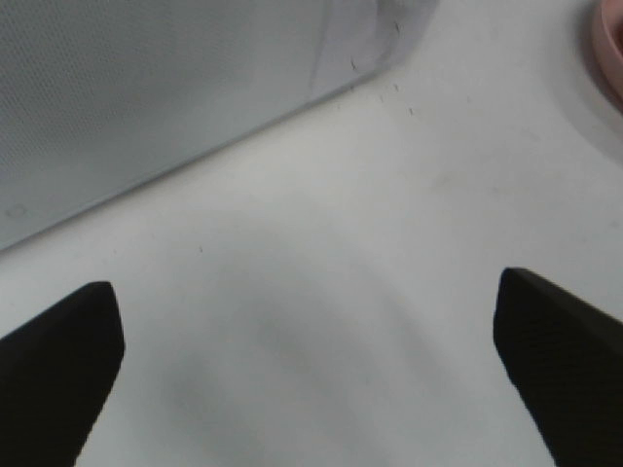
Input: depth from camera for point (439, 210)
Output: Approx. 31.0 cm.
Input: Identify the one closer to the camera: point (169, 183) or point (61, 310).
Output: Point (61, 310).
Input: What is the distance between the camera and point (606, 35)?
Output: Approx. 36.2 cm.
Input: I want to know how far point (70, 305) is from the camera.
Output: Approx. 10.3 cm.
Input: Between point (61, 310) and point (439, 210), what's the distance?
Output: Approx. 25.0 cm.
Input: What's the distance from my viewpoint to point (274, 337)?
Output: Approx. 26.2 cm.
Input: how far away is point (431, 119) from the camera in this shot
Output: Approx. 34.3 cm.
